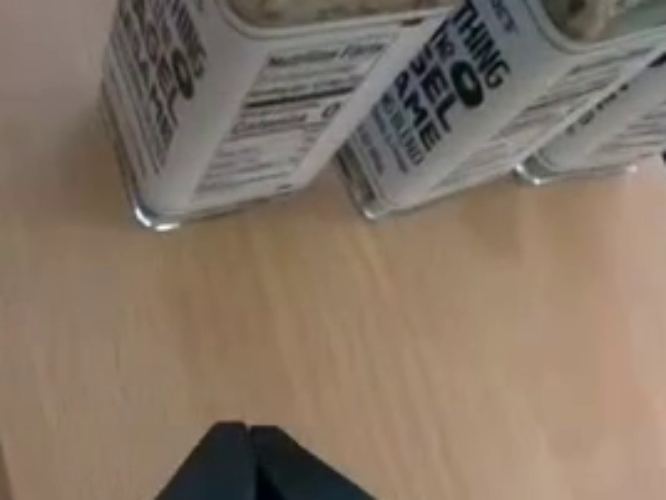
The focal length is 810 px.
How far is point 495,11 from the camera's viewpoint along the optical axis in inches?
5.73

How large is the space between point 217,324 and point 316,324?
24mm

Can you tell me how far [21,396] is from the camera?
155mm

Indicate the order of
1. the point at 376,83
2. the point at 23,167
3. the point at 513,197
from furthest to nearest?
the point at 513,197 → the point at 23,167 → the point at 376,83

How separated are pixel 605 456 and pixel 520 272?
49mm

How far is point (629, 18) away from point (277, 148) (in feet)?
0.207

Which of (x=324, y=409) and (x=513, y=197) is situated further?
(x=513, y=197)

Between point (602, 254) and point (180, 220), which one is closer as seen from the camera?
point (180, 220)

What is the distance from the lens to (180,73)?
0.141 metres

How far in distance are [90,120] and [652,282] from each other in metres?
0.153

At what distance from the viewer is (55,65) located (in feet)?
0.614

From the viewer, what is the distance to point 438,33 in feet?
0.518

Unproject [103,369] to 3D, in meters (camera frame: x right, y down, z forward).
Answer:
(-0.048, 0.025, 0.164)

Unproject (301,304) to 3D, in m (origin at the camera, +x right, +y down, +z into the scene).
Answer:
(-0.008, 0.013, 0.189)

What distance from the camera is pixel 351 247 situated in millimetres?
200

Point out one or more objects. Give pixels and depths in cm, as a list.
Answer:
- printed labels (259, 53): 13.0 cm

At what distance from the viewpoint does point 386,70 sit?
5.91 inches

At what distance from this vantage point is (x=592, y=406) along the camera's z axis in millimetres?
211
